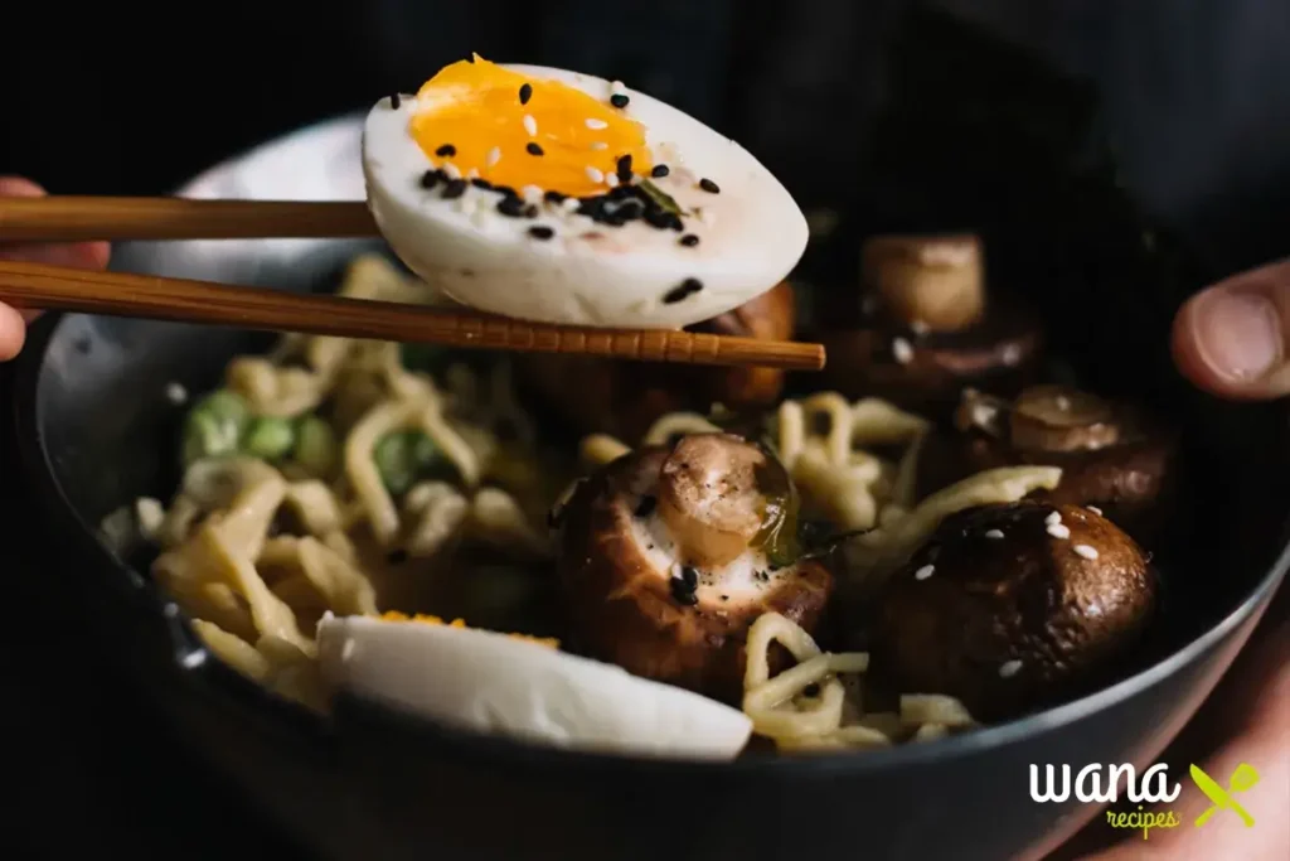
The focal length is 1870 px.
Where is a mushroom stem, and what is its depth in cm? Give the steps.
Location: (711, 497)
Edge pixels: (706, 567), (716, 434)
Size in pixels = sqrt((716 - 706)**2 + (567 - 434)**2) = 133 px
True size ~ 1.8 cm
Depth = focal length * true size / size in pixels = 1870 * 1.8 / 133 = 25.3 cm
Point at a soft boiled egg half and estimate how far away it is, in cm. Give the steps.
Location: (572, 199)
Edge pixels: (363, 153), (804, 250)
Size in pixels = sqrt((804 - 363)**2 + (250 - 153)**2) = 452 px
True size ~ 5.8 cm
Depth = focal length * true size / size in pixels = 1870 * 5.8 / 452 = 24.0 cm
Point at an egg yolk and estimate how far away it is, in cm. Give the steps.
Location: (525, 129)
Edge pixels: (417, 106), (649, 158)
Size in pixels = sqrt((649 - 417)**2 + (158 - 106)**2) = 238 px
True size ~ 3.1 cm
Depth = focal length * true size / size in pixels = 1870 * 3.1 / 238 = 24.4 cm
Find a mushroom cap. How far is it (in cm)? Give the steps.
Location: (1012, 606)
Edge pixels: (872, 648), (1148, 569)
Size in pixels = sqrt((1148 - 872)**2 + (648 - 569)**2) = 287 px
True size ~ 3.7 cm
Depth = focal length * true size / size in pixels = 1870 * 3.7 / 287 = 24.1 cm
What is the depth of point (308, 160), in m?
0.326
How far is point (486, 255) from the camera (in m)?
0.231
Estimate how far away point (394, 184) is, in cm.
23.4
